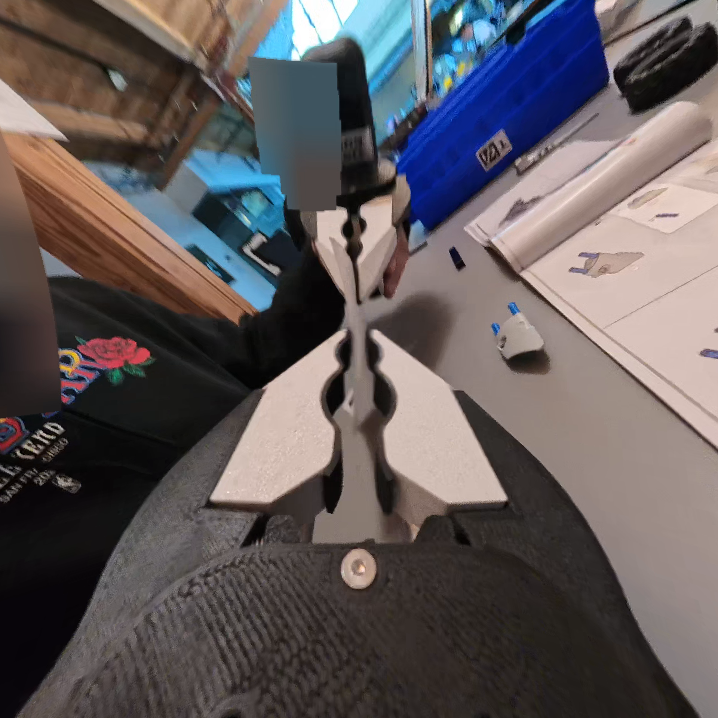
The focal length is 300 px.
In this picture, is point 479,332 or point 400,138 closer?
point 479,332

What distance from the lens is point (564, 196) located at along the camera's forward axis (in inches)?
8.68

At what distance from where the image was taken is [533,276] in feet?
0.714

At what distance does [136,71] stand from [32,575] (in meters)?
5.261

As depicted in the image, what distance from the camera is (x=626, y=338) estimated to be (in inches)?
5.72

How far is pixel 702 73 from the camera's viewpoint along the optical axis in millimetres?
241

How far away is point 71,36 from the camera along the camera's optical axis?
2678 mm

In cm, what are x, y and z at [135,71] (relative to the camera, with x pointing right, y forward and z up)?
(-254.3, 342.8, 326.7)

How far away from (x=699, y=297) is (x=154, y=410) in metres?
0.375

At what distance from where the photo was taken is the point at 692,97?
23.3cm

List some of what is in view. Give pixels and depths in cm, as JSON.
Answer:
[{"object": "blue bin", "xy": [505, 116], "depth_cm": 39.3}]

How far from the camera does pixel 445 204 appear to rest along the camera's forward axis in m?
0.467

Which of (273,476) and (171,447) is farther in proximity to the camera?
(171,447)

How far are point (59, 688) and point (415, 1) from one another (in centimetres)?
169.6

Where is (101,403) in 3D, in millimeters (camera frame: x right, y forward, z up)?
(-215, 251, -37)

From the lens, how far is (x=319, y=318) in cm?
39.0

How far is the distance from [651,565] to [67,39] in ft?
15.452

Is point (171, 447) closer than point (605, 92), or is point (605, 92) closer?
point (171, 447)
